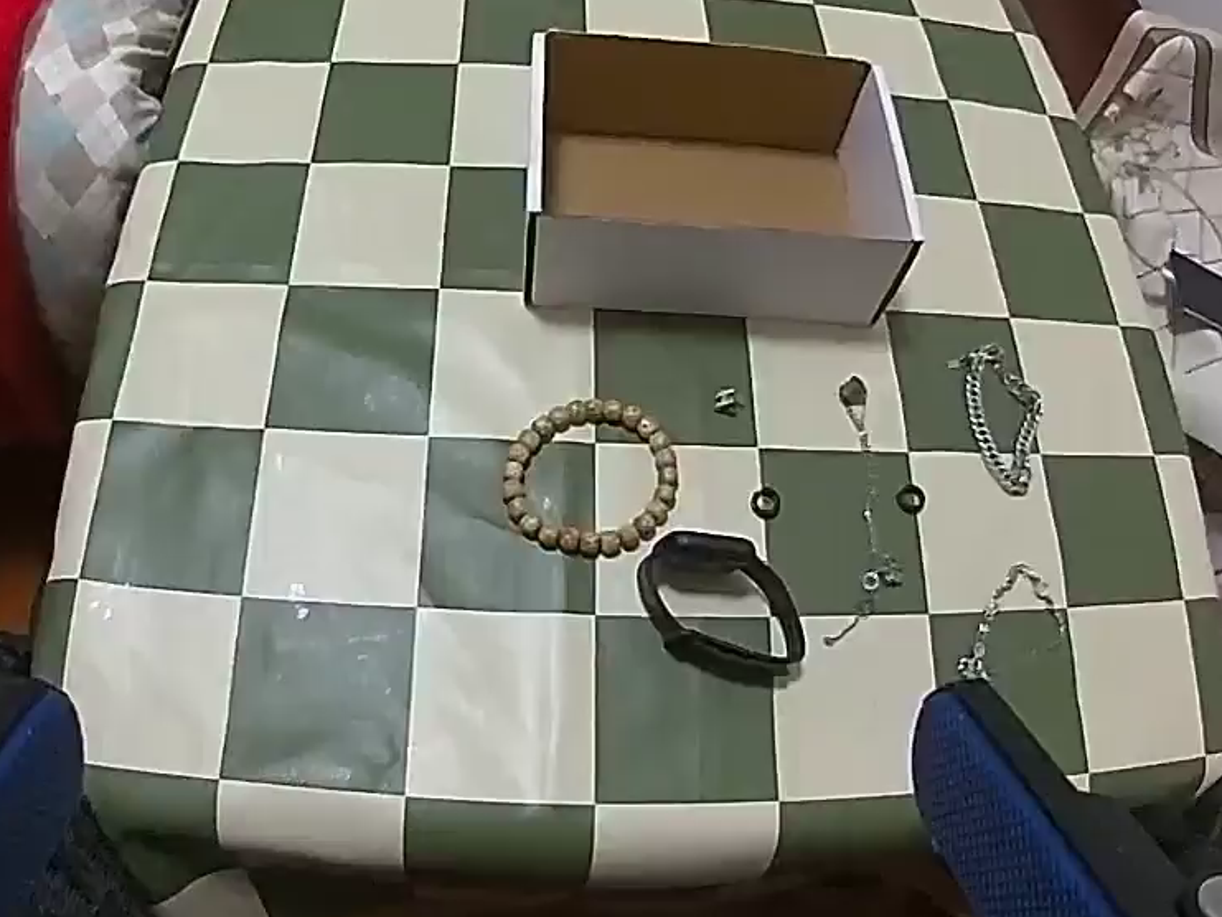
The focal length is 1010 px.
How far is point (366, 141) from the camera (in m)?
0.549
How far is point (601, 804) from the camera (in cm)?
38.3
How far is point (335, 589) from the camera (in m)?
0.426
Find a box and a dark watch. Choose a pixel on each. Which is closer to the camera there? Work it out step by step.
Box: pixel (734, 180), depth ≈ 53.6 cm
Dark watch: pixel (680, 553), depth ≈ 40.8 cm
Depths: 40.8 < 53.6
Answer: dark watch
